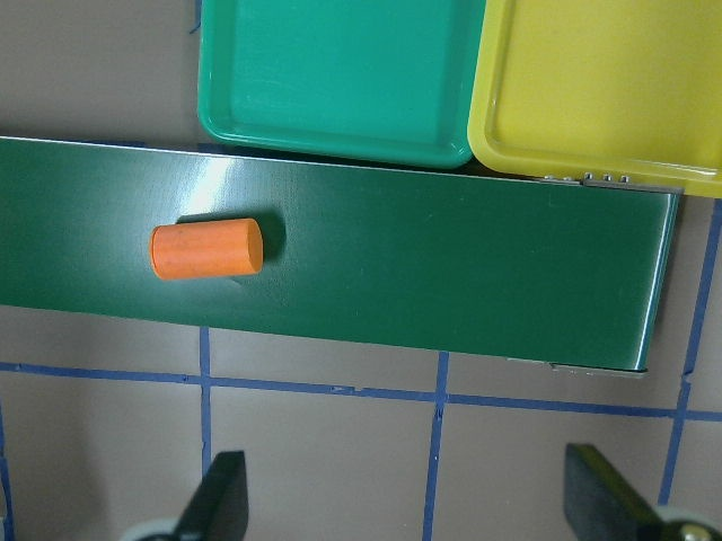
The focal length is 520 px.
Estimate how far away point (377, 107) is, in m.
0.480
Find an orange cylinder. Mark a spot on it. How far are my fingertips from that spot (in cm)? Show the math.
Where the fingertips would meet: at (401, 459), depth ~ 16.0 cm
Orange cylinder: at (223, 247), depth ~ 41.8 cm
Forward = object depth - fingertip depth = 41.8 - 16.0 = 25.8 cm
Right of the fingertips ~ -12.3 cm
Down from the fingertips ~ -7.6 cm
Distance = sqrt(forward**2 + right**2 + down**2) = sqrt(25.8**2 + (-12.3)**2 + (-7.6)**2) = 29.6 cm
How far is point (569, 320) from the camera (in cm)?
43.4
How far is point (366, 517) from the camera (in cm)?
57.2
